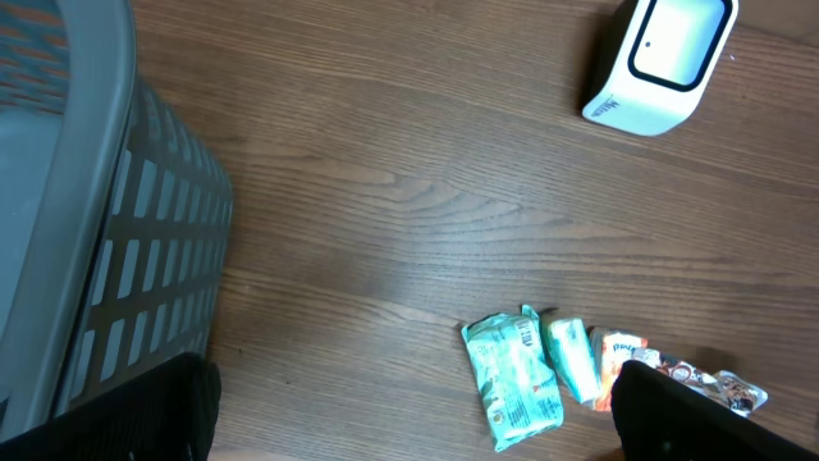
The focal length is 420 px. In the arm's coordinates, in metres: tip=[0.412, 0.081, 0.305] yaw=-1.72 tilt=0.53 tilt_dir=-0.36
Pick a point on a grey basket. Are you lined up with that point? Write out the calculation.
Grey basket: at (69, 191)
Going straight down, the gripper lands at: (372, 284)
Offset right in the image ~ -0.097 m
Offset up in the image ~ 0.046 m
Image right, in the arm's axes = (cos(yaw), sin(yaw)) = (cos(-1.72), sin(-1.72)) = (-0.149, -0.989)
Image up, in the arm's axes = (-sin(yaw), cos(yaw)) = (0.989, -0.149)
Move = offset right * image right + offset up * image up = -0.097 * (-0.149, -0.989) + 0.046 * (0.989, -0.149) = (0.060, 0.089) m
Goal = tip + move = (0.412, 0.081) + (0.060, 0.089) = (0.472, 0.170) m
Distance to move = sqrt(0.060**2 + 0.089**2) = 0.107 m
Lined up (within 0.02 m)? 0.107 >= 0.02, so no
